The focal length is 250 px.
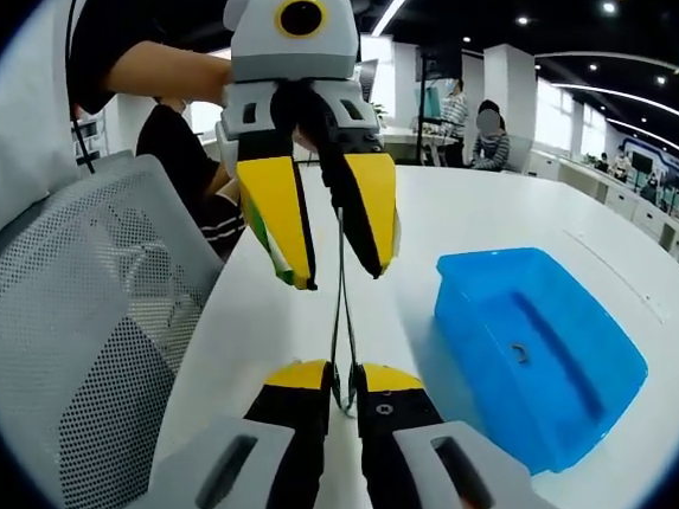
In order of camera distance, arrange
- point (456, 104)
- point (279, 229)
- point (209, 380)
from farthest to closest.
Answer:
point (456, 104), point (209, 380), point (279, 229)

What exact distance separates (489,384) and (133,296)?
29.5 centimetres

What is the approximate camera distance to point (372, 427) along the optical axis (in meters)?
0.061

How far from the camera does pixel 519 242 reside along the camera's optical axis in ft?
0.984

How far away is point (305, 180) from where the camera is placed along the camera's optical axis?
0.565 metres

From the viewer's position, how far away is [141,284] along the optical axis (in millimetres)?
190

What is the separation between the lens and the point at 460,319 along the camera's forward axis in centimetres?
14.7

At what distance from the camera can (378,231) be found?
8.8cm

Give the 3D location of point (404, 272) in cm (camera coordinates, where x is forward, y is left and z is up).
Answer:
(25.0, -6.6, -1.9)

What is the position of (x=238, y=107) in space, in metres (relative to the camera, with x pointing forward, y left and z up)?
(0.104, 0.052, 0.075)

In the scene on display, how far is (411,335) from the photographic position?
179 millimetres

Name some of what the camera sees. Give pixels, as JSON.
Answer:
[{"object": "tweezers", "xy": [343, 304]}, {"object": "grey mesh chair", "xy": [85, 353]}]

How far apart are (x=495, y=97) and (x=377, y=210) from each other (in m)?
4.666

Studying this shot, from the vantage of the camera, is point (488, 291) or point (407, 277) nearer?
point (488, 291)

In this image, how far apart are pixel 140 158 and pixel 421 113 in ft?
6.281

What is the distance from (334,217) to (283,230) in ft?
0.992

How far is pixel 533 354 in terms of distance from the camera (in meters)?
0.141
